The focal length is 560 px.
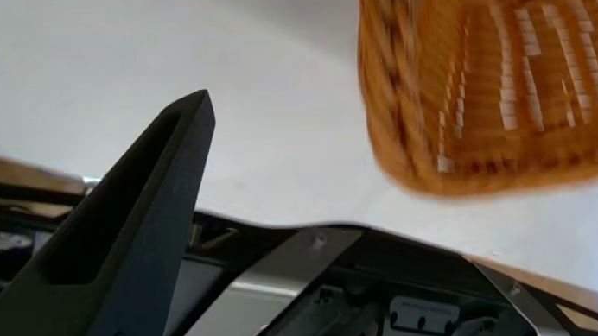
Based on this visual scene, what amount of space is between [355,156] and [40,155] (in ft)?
0.470

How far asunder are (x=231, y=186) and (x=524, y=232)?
0.191 metres

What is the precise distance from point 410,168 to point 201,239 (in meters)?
0.233

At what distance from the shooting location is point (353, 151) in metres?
0.280

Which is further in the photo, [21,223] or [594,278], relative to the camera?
[594,278]

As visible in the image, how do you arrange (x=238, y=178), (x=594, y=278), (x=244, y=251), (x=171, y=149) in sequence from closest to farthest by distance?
(x=171, y=149) → (x=238, y=178) → (x=244, y=251) → (x=594, y=278)

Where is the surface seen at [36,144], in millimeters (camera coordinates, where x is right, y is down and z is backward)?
(-112, -11, -263)

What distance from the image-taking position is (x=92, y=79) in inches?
9.39

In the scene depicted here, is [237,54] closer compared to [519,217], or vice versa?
[237,54]

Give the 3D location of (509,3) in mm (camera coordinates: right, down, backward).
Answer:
(82, -64, -204)

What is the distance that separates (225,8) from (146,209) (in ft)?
0.466

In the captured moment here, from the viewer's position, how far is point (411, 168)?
0.162m

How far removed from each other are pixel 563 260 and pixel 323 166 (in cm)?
21.0

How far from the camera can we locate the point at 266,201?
30.4cm

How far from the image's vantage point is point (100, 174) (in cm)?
27.9

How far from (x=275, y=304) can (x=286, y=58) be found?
0.701ft

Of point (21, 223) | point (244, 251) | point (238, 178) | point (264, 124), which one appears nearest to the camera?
point (264, 124)

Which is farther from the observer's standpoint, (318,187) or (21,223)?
(21,223)

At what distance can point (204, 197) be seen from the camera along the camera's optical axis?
0.978ft

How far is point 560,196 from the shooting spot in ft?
1.064

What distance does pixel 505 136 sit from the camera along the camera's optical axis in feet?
0.578

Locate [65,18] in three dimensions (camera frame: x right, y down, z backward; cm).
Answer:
(-8.5, -5.5, -21.8)

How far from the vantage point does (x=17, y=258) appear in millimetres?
337
